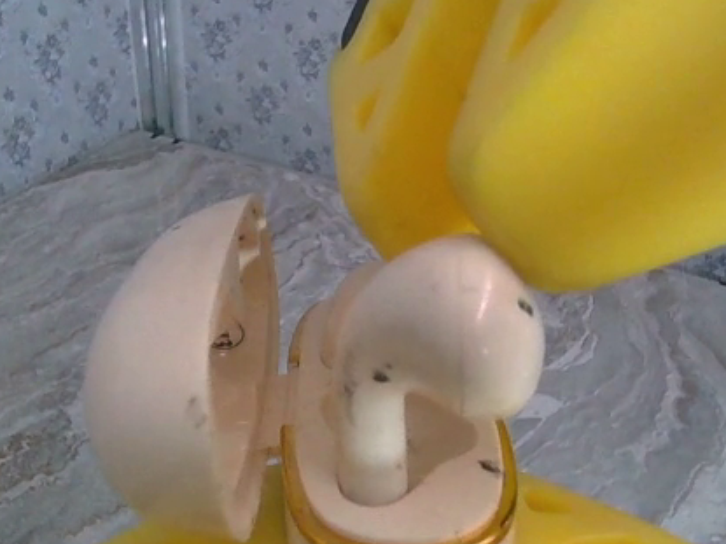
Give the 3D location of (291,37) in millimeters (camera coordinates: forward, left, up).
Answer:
(721, 76, 248)

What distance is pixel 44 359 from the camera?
0.466 metres

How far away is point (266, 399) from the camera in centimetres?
7.5

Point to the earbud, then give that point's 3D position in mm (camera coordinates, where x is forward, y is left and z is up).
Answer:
(438,334), at (56, -6, -5)

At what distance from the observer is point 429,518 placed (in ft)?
0.210

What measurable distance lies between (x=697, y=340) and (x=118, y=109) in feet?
2.083

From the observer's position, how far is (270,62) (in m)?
0.747

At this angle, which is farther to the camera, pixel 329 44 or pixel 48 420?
pixel 329 44

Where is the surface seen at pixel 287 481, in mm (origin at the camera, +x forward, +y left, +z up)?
(69, 8, -21)

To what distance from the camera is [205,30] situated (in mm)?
757

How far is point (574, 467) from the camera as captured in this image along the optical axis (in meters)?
0.433

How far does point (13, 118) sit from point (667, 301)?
616 mm

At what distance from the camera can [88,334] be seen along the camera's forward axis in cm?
49.2

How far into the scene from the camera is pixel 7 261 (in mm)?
552

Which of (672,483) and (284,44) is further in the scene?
(284,44)

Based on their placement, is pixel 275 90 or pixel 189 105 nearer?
pixel 275 90

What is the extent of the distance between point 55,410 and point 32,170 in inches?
13.14

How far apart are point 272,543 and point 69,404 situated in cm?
40.6
